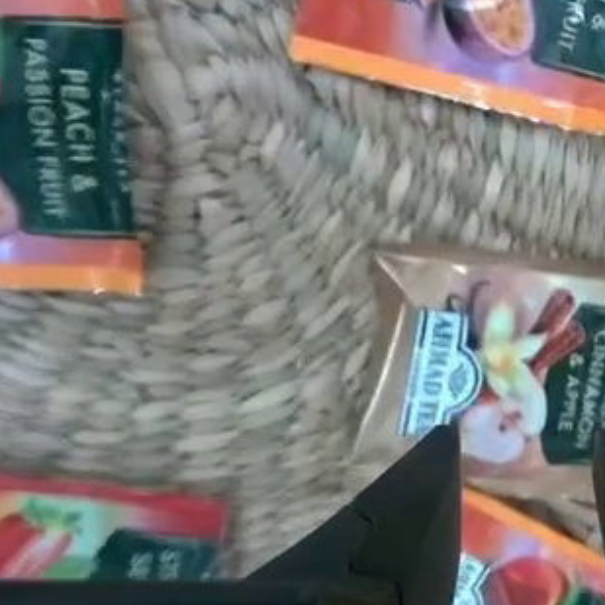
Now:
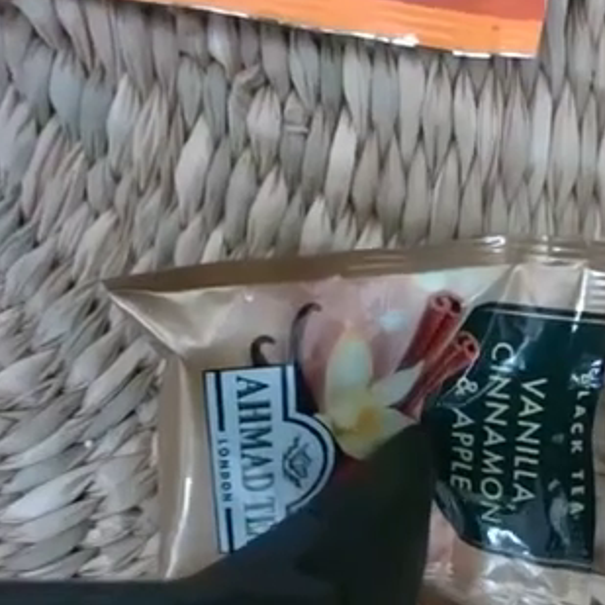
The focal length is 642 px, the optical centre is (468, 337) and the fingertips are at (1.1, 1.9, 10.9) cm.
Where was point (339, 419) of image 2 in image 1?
[489, 358]
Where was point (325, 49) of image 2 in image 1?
[490, 121]
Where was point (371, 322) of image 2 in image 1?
[517, 298]
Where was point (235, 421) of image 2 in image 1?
[429, 344]
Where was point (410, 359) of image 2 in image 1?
[537, 328]
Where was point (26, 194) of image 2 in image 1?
[293, 196]
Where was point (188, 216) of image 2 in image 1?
[391, 216]
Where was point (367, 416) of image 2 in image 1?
[506, 361]
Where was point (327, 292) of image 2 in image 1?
[494, 274]
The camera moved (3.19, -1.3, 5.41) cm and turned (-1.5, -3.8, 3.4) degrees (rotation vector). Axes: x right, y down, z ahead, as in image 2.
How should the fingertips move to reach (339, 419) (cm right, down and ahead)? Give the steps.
In image 1: (489, 358)
Lens distortion: small
With the camera's turn undone = (489, 358) rotated by (1.5, 3.8, -3.4) degrees = (532, 339)
Disparity in x = 532 - 339 = 193 px
Pixels from centre = 532 - 468 = 64 px
Depth = (focal length * move right - pixels from centre * move ahead) / disparity = (642 * 3.19 - 64 * 5.41) / 193 = (2047.98 - 346.24) / 193 = 1701.74 / 193 = 8.8 cm
Right of the camera = (x - centre x) * depth / focal length = (339 - 468) * 8.8 / 642 = -1.8 cm
Down from the camera = (y - centre y) * depth / focal length = (419 - 337) * 8.8 / 642 = 1.1 cm
From the fingertips = (right, down, depth) - fingertips = (-1.8, 1.1, 8.8) - (1.1, 1.9, 10.9) = (-2.9, -0.8, -2.1) cm
Between the fingers? maybe
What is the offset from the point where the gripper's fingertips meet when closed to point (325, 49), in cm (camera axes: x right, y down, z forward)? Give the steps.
In image 1: (490, 121)
Lens distortion: small
With the camera's turn undone = (490, 121) rotated by (1.5, 3.8, -3.4) degrees = (520, 99)
Disparity in x = 520 - 325 = 195 px
Pixels from centre = 520 - 468 = 52 px
Depth = (focal length * move right - pixels from centre * move ahead) / disparity = (642 * 3.19 - 52 * 5.41) / 195 = (2047.98 - 281.32) / 195 = 1766.66 / 195 = 9.1 cm
Right of the camera = (x - centre x) * depth / focal length = (325 - 468) * 9.1 / 642 = -2.0 cm
Down from the camera = (y - centre y) * depth / focal length = (49 - 337) * 9.1 / 642 = -4.1 cm
From the fingertips = (right, down, depth) - fingertips = (-2.0, -4.1, 9.1) - (1.1, 1.9, 10.9) = (-3.1, -6.0, -1.8) cm
Between the fingers? no
